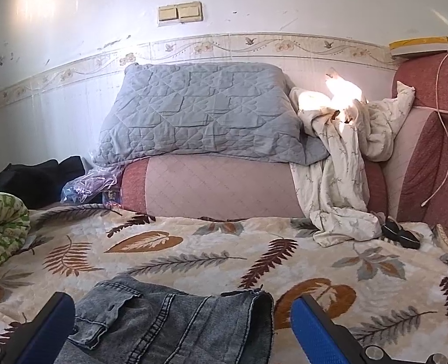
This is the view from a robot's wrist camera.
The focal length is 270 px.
How far from the camera would you say the folded grey denim pants at (163, 355) is in millimetres? No need to be exact. Answer in a sentence.
The folded grey denim pants at (163, 355) lie at roughly 226 millimeters from the camera.
What distance is there between the folded grey denim pants at (163, 355) and the spot at (124, 254) in millimetres? No need to be exact. Answer in a sentence.
Between the folded grey denim pants at (163, 355) and the spot at (124, 254), the distance is 353 millimeters.
Which is the closer of the two, the leaf-patterned cream bedspread at (373, 280) or the spot at (411, 249)? Answer in a sentence.
Out of the leaf-patterned cream bedspread at (373, 280) and the spot at (411, 249), closest to the camera is the leaf-patterned cream bedspread at (373, 280).
How far from the camera would you say the spot at (124, 254) is in millimetres? No need to be exact. Answer in a sentence.
The spot at (124, 254) lies at roughly 541 millimeters from the camera.
how far behind the spot at (123, 353), depth-wise, is the spot at (217, 41) in millimetres? No need to be exact. Answer in a sentence.
Subtracting the depth of the spot at (123, 353) from that of the spot at (217, 41) gives 708 millimeters.
